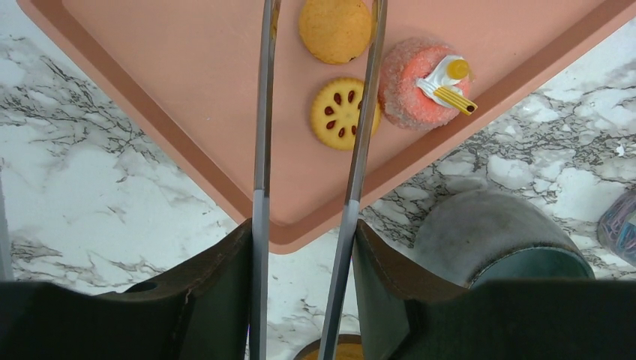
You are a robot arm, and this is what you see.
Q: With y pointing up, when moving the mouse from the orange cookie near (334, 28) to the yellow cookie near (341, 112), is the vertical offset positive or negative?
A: negative
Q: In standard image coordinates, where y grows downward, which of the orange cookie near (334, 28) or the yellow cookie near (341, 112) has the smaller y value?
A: the orange cookie
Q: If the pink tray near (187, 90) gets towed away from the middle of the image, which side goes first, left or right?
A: left
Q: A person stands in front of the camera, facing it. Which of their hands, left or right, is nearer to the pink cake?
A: left
